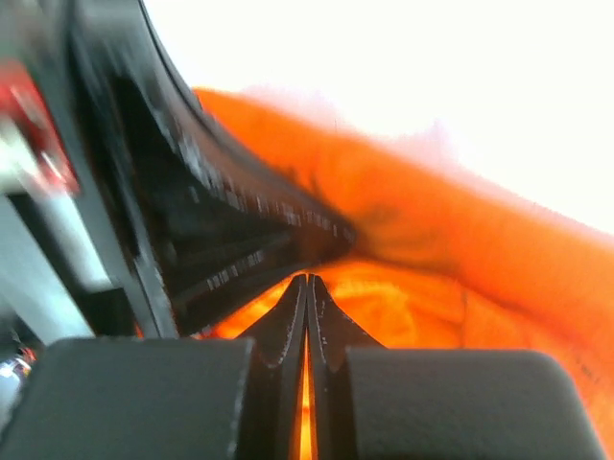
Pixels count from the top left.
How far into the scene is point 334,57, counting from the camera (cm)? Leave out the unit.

16.2

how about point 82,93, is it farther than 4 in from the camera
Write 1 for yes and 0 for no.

0

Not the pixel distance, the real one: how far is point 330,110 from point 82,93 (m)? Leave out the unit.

0.125

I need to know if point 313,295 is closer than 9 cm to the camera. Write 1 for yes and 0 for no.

0

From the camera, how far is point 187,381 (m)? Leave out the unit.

0.031

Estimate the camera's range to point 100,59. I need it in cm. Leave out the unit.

6.3

